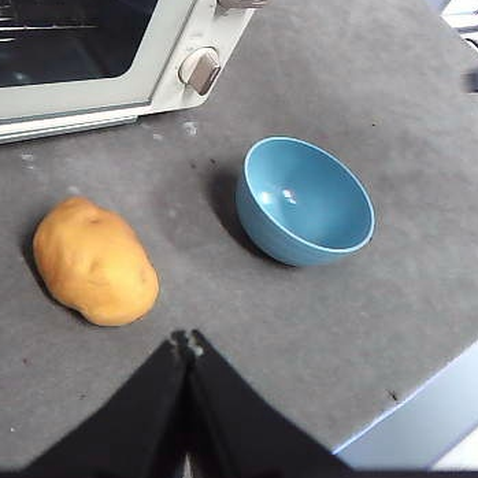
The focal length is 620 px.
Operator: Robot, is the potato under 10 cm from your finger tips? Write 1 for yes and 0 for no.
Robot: 0
